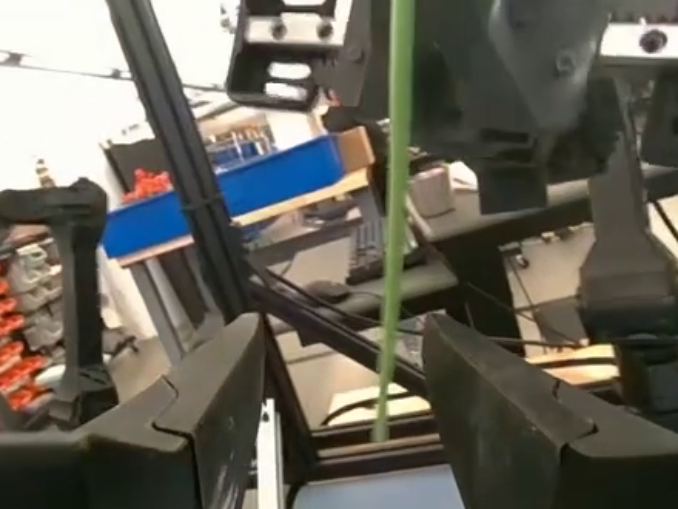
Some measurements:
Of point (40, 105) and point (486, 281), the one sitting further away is point (40, 105).
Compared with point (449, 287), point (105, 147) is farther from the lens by 2.8 m.
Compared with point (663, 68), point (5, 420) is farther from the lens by 1.4 m.
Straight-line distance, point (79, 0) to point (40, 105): 0.8 m.
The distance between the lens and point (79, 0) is 3.4 m.
